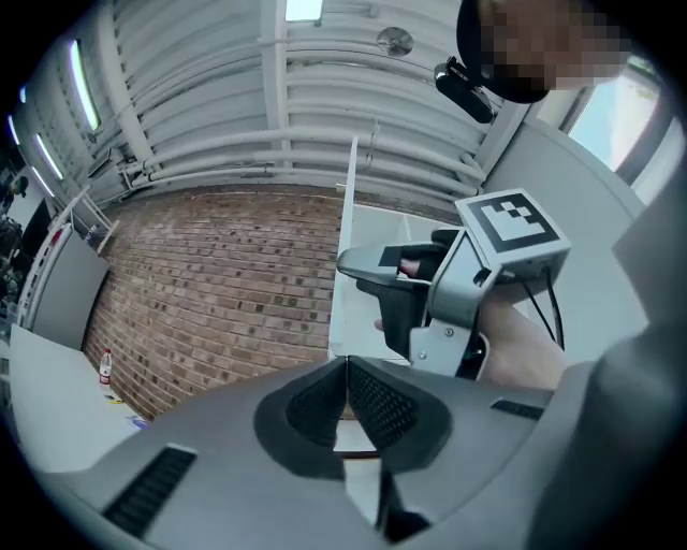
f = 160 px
Under 9 centimeters from the camera, the spot at pixel (373, 263)?
=> No
From where this photo was taken, how far away is the spot at pixel (444, 145)? A rough figure will do.
=> 112 centimeters
Estimate the camera's range to the spot at pixel (440, 305). A rough figure will do.
=> 8 centimeters
The spot at pixel (462, 366) — depth? A rough figure will do.
=> 8 centimeters
